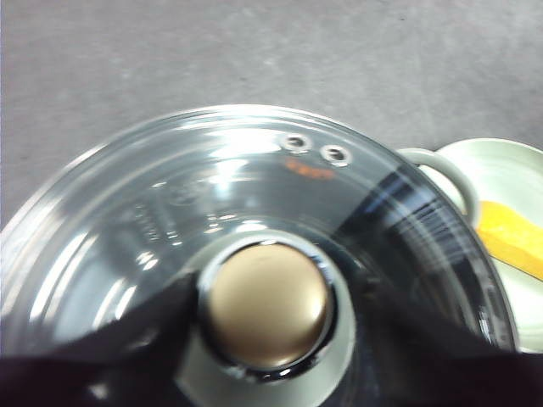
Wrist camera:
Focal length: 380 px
(1) Is the lid near (213, 170) inside 60 mm of the manipulator's finger tips? Yes or no?
Solution: no
(2) Is the knob near (267, 306) inside 30 mm of the manipulator's finger tips? Yes or no?
Solution: yes
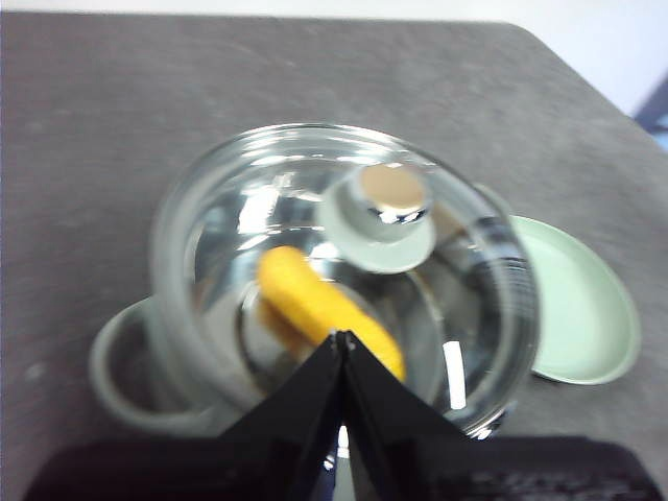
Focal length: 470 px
(3) Is the corn inside 73 mm of the manipulator's finger tips? Yes or no?
Solution: no
